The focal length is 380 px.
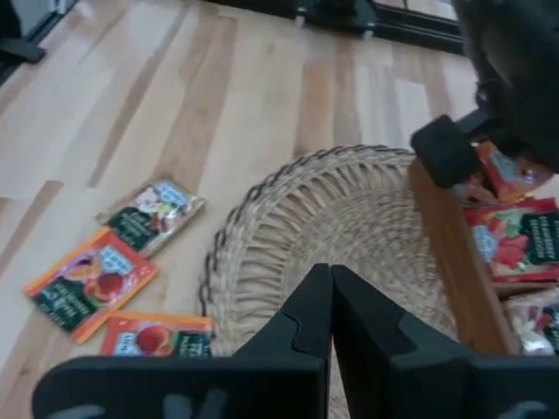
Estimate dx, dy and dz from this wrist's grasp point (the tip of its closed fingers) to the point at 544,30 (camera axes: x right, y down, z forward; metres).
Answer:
(0.110, -0.104, 0.063)

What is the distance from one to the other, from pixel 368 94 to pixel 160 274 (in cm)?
34.9

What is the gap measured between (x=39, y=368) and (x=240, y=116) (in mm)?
301

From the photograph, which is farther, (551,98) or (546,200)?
(546,200)

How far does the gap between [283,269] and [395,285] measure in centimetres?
10.0

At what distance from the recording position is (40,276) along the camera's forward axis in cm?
29.5

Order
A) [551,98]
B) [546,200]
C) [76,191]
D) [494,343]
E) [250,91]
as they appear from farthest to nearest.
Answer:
[250,91]
[76,191]
[546,200]
[494,343]
[551,98]

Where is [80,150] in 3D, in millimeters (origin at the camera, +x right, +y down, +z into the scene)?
(-193, -57, 374)

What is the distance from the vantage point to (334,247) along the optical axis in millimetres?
346

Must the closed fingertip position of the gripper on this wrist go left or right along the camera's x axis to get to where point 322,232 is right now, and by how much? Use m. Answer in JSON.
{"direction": "right", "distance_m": 0.026}

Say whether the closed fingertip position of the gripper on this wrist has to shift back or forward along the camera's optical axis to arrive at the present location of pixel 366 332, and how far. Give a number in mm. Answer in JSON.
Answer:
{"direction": "back", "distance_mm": 41}

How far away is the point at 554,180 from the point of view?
448mm

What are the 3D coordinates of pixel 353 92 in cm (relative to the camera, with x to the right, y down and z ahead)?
(9.8, -15.4, 49.2)

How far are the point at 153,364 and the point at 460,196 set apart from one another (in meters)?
0.350

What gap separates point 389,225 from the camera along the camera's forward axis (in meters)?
0.368

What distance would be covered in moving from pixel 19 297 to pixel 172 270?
0.365ft

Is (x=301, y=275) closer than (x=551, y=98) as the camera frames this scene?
No

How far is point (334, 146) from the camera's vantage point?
0.429 meters

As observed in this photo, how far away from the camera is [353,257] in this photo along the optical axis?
0.342 m

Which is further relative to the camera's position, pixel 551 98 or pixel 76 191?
pixel 76 191

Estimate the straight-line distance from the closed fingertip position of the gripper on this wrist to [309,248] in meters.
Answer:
0.235

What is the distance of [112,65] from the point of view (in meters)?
0.455

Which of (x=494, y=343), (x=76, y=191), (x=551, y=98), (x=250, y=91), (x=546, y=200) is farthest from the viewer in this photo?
(x=250, y=91)

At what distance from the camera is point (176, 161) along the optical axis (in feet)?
1.258

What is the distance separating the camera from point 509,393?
0.035m

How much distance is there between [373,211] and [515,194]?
0.414 ft

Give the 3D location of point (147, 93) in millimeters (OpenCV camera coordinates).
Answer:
(-150, -132, 436)
